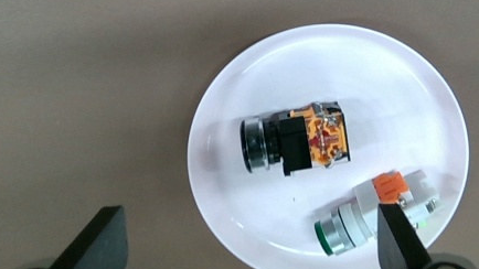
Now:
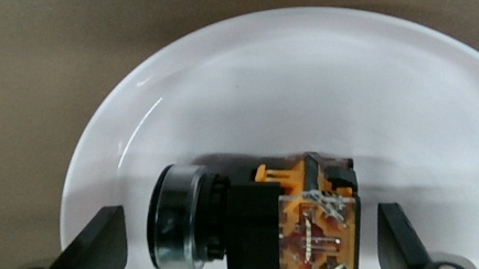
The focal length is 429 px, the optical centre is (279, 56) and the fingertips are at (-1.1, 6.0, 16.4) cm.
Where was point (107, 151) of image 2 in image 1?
[208, 119]
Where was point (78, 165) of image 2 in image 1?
[194, 129]
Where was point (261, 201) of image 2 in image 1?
[295, 125]
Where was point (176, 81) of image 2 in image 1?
[237, 76]
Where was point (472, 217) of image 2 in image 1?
[402, 120]
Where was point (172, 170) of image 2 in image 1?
[246, 122]
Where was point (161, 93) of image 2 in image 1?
[230, 84]
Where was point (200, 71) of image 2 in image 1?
[250, 69]
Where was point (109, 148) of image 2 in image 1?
[209, 117]
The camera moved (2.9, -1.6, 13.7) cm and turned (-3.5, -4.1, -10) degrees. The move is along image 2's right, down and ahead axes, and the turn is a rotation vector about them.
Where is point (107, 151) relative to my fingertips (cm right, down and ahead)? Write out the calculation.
Same point in image 1: (208, 119)
Lens distortion: small
With the camera's turn undone = (208, 119) rotated by (3.5, 4.1, 10) degrees = (232, 82)
Disparity in x = 232 − 107 = 125 px
Pixels from centre = 232 − 279 = -47 px
Depth = (focal length × move right − pixels from centre × move ahead) ÷ disparity = (429 × 2.9 − (-47) × 13.7) ÷ 125 = (1244.1 − (-643.9)) ÷ 125 = 1888 ÷ 125 = 15.1 cm
Right of the camera = (x − centre x) × depth ÷ focal length = (107 − 279) × 15.1 ÷ 429 = -6.1 cm
Down from the camera = (y − centre y) × depth ÷ focal length = (151 − 56) × 15.1 ÷ 429 = 3.3 cm
From the fingertips = (right, down, depth) − fingertips = (-6.1, 3.3, 15.1) − (-1.1, 6.0, 16.4) = (-5.0, -2.7, -1.3) cm
Would closing now pinch that exact spot? no
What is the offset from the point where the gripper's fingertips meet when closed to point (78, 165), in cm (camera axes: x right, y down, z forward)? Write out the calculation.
Same point in image 1: (194, 129)
Lens distortion: small
With the camera's turn undone = (194, 129) rotated by (3.5, 4.1, 10) degrees = (217, 89)
Disparity in x = 217 − 78 = 139 px
Pixels from centre = 217 − 279 = -62 px
Depth = (focal length × move right − pixels from centre × move ahead) ÷ disparity = (429 × 2.9 − (-62) × 13.7) ÷ 139 = (1244.1 − (-849.4)) ÷ 139 = 2093.5 ÷ 139 = 15.1 cm
Right of the camera = (x − centre x) × depth ÷ focal length = (78 − 279) × 15.1 ÷ 429 = -7.1 cm
Down from the camera = (y − centre y) × depth ÷ focal length = (165 − 56) × 15.1 ÷ 429 = 3.8 cm
From the fingertips = (right, down, depth) − fingertips = (-7.1, 3.8, 15.1) − (-1.1, 6.0, 16.4) = (-6.0, -2.2, -1.3) cm
Would closing now pinch that exact spot? no
